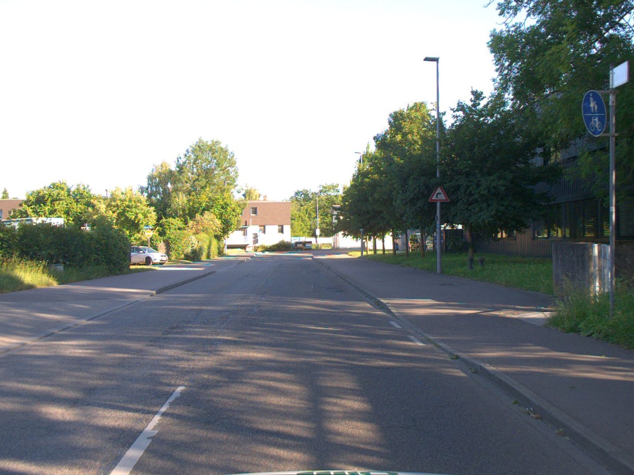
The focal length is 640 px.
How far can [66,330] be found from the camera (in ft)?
36.5

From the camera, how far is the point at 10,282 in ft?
63.1

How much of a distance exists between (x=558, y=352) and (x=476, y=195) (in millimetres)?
18412

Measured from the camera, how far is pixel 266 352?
831 centimetres

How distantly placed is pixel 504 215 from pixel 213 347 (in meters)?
19.0

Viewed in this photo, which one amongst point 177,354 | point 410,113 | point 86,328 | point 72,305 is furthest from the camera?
point 410,113

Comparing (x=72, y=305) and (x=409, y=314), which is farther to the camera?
(x=72, y=305)

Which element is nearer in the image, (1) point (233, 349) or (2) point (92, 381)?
(2) point (92, 381)

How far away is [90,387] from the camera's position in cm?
654

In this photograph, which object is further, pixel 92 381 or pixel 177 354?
pixel 177 354

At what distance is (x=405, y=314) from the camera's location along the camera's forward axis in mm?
13015

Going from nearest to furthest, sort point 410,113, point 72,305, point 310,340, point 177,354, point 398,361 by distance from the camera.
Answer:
point 398,361
point 177,354
point 310,340
point 72,305
point 410,113

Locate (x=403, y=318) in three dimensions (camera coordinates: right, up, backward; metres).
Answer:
(1.66, -1.49, -12.31)

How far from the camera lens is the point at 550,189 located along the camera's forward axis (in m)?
29.0

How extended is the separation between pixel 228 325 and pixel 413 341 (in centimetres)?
332

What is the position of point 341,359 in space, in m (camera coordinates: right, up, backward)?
(0.30, -1.44, -7.94)

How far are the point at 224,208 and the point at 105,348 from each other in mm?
62101

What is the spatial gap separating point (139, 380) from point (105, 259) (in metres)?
24.0

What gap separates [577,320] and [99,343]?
284 inches

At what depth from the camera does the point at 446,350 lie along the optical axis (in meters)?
8.80

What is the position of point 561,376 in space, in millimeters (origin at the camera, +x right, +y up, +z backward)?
(2476, -1340, -6500)

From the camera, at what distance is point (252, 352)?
8.42 meters

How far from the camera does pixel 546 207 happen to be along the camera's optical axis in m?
28.1
